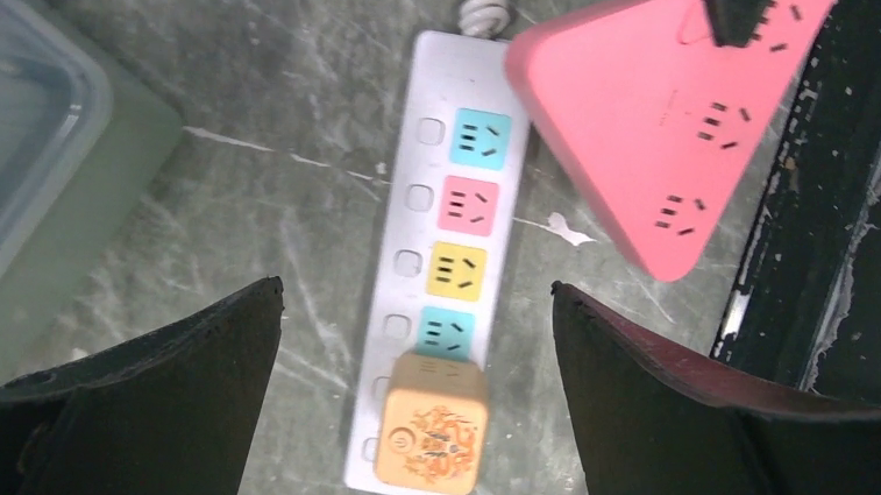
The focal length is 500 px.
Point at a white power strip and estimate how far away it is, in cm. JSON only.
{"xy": [467, 124], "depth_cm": 31.1}
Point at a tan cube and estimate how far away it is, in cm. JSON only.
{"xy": [435, 407], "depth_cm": 26.4}
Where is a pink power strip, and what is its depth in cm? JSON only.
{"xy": [652, 101], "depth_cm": 19.9}
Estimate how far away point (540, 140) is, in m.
0.340
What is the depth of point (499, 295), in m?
0.349
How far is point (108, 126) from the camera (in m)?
0.245
